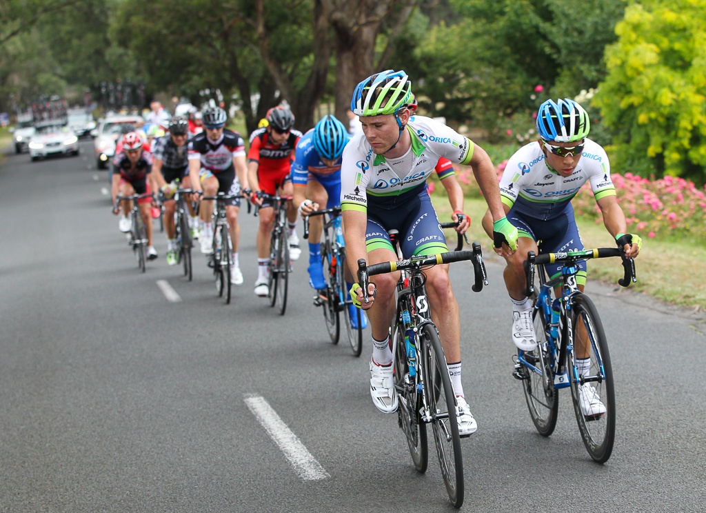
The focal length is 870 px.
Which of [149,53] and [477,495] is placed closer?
[477,495]

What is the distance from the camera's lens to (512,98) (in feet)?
109

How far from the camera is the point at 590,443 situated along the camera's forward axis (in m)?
5.08

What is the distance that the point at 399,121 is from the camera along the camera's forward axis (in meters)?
4.93

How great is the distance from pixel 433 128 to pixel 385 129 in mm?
445

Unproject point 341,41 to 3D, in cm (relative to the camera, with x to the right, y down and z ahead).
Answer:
(-34, -647, 2603)

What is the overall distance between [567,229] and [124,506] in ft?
10.9

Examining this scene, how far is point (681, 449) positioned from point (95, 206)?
71.7 feet

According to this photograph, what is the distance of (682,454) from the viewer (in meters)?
5.12

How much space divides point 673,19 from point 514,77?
1832 centimetres

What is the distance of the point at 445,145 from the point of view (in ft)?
17.0

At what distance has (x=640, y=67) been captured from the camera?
1622 cm

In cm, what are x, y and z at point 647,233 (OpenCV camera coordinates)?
(438, -34, 1288)

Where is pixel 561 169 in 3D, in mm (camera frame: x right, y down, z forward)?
(1293, -536, 5375)

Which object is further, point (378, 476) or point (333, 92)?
point (333, 92)

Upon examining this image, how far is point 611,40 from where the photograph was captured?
2955cm

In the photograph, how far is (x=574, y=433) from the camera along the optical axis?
5.61 meters

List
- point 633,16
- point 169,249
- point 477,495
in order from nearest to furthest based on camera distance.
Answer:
point 477,495, point 169,249, point 633,16

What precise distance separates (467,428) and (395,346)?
0.77 m

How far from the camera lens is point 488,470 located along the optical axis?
5.07 metres

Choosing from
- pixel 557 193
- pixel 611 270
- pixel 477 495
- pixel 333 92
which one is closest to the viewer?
pixel 477 495

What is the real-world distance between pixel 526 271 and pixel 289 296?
595cm

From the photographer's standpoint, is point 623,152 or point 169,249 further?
point 623,152
